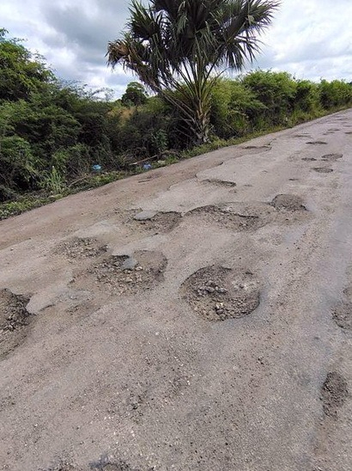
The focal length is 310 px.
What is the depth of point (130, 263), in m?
2.73
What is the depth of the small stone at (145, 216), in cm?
378.9
